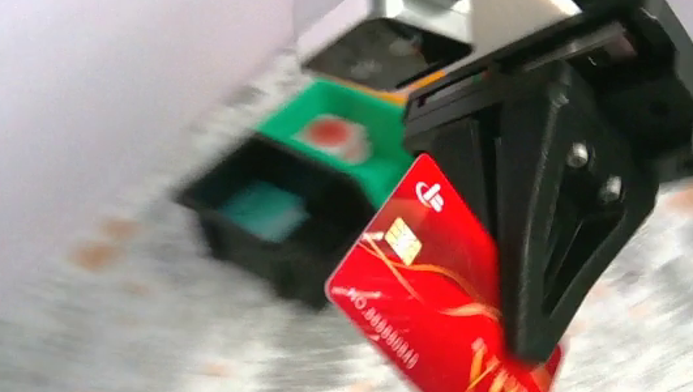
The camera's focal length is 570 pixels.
- What depth would a depth sensor at the camera report for the black bin at pixel column 266, row 213?
- 23.8 in
- What distance separates the card at pixel column 437, row 312 from the camera?
- 5.8 in
- Is the spot at pixel column 530, row 49 farther from the camera than the spot at pixel column 266, row 316?
- no
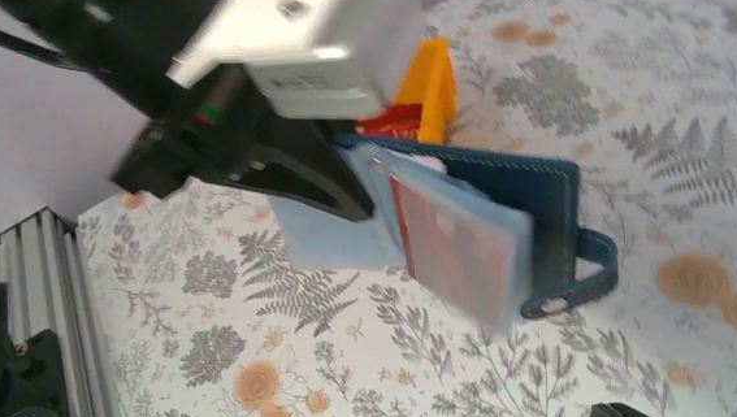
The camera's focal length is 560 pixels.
- What depth would a depth sensor at the camera report for the aluminium rail at pixel column 90, row 369?
- 19.8 in
- What distance separates the red credit card at pixel column 442, row 242 from the camera?
- 8.9 in
- Is the spot at pixel column 486, row 18 farther from the camera than the spot at pixel column 163, row 138?
- yes
